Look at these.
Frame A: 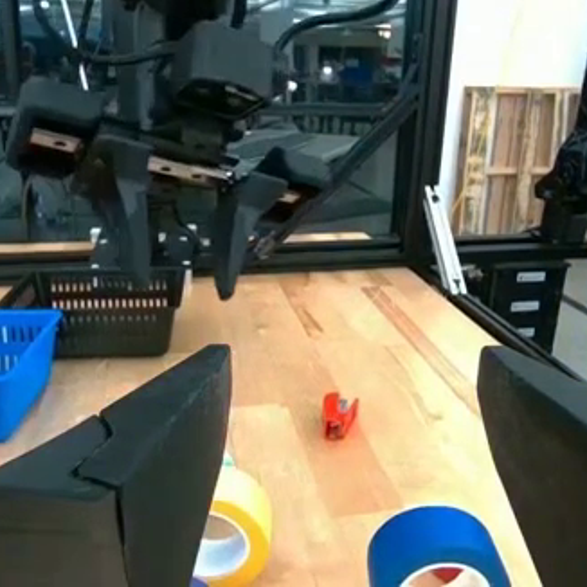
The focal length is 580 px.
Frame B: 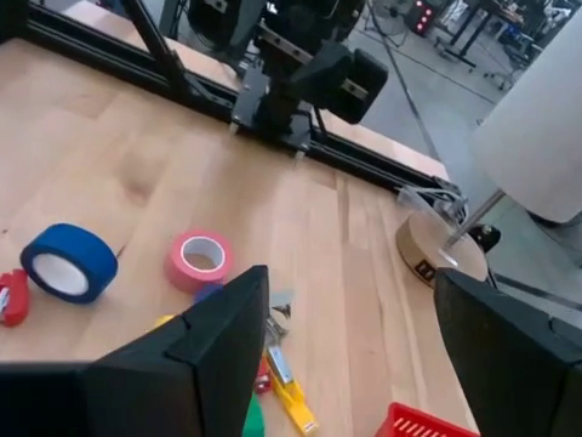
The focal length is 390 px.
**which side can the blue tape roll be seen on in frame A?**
right

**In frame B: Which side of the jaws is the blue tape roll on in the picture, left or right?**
left

